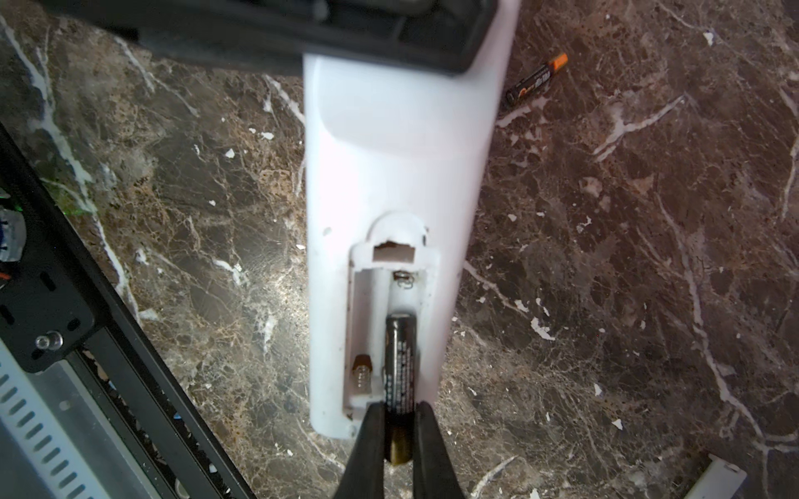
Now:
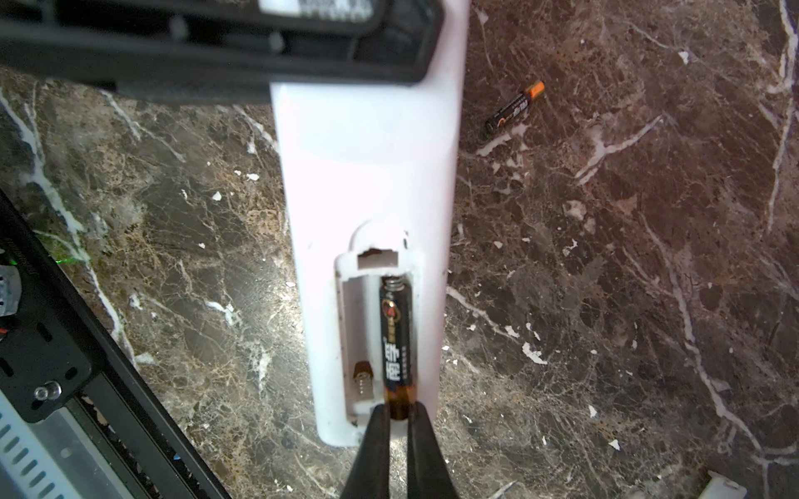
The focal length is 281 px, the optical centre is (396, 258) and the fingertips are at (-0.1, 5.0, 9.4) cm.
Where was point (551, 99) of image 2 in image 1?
[573, 73]
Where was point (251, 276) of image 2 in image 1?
[261, 236]
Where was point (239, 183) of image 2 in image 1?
[253, 141]
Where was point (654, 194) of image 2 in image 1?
[670, 175]
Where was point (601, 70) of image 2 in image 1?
[624, 46]
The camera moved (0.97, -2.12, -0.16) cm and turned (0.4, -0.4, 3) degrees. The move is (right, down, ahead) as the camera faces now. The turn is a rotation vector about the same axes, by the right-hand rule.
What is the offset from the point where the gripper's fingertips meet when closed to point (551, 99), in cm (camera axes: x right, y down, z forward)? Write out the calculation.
Match in image 1: (573, 73)
Lens distortion: small
Corrected for the turn = (573, 73) rotated by (-0.4, 0.4, -3) degrees = (565, 66)
Disparity in y = 66 - 99 = -33 px
Pixels from centre = 66 - 258 = -192 px
Depth = (focal length * move down - pixels from centre * move ahead) / disparity = (281 * (-2.12) - (-192) * (-0.16)) / (-33) = (-595.72 - 30.72) / (-33) = -626.44 / (-33) = 19.0 cm
Right of the camera: about 10.6 cm
Down from the camera: about -10.2 cm
From the fingertips = (right, down, depth) - fingertips = (10.6, -10.2, 19.0) - (-0.1, 5.0, 9.4) = (10.7, -15.2, 9.6) cm
If I closed now, would that point be between the fingertips? no
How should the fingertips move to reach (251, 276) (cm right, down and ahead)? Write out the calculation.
Match in image 1: (261, 236)
Lens distortion: small, but non-square pixels can throw off triangulation
Depth by eye: about 21.2 cm
Right of the camera: about -11.0 cm
Down from the camera: about 1.2 cm
From the fingertips = (right, down, depth) - fingertips = (-11.0, 1.2, 21.2) - (-0.1, 5.0, 9.4) = (-10.9, -3.8, 11.8) cm
If I closed now, would that point be between the fingertips? no
